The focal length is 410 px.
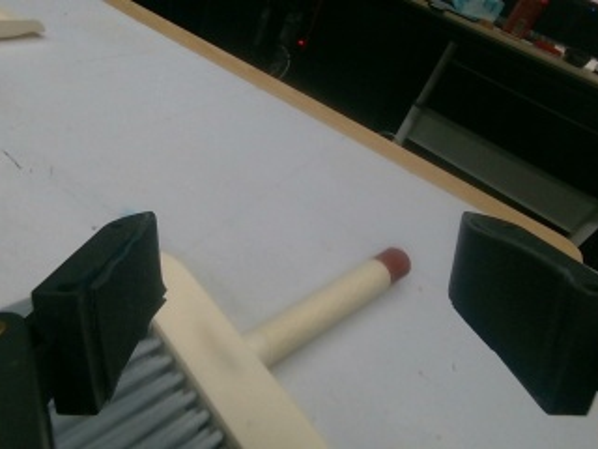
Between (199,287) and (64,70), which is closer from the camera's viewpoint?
(199,287)

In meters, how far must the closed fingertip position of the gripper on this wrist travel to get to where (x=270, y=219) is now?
0.190

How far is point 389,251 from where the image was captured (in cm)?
28.3

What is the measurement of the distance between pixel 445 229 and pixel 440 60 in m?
1.325

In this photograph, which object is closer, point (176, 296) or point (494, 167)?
point (176, 296)

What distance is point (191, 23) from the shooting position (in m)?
1.431

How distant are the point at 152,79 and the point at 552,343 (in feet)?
1.372

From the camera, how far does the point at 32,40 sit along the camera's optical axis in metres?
0.384

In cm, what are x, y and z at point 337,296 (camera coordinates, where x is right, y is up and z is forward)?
(2.2, -4.3, 24.3)

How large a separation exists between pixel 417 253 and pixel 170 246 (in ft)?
0.639

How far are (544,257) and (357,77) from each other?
178.5 cm

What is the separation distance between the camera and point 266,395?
0.567ft

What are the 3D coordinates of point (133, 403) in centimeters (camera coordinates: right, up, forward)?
(-6.7, -7.3, 16.0)

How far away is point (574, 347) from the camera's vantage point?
7.0cm

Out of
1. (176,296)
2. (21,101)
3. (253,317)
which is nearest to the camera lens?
(176,296)

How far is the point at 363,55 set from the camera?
66.47 inches

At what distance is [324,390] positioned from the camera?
0.696ft

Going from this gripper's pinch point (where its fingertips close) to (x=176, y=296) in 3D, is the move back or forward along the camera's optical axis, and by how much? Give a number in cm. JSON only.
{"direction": "forward", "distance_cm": 8.3}

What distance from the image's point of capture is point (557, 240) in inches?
18.32

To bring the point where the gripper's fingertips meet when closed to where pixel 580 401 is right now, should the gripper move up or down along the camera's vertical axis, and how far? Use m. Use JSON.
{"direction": "down", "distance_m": 0.024}

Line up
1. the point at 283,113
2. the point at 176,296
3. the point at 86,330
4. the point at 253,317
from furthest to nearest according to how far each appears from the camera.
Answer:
1. the point at 283,113
2. the point at 253,317
3. the point at 176,296
4. the point at 86,330

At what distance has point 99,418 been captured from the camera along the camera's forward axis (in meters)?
0.154

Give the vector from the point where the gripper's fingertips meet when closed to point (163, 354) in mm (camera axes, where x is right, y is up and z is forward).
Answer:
(-63, -52, 67)

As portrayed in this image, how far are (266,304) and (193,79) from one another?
0.977 ft

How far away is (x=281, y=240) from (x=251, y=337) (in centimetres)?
9.9

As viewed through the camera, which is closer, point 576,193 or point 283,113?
point 283,113

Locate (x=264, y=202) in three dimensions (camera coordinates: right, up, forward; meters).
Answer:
(-0.027, 0.017, 0.313)
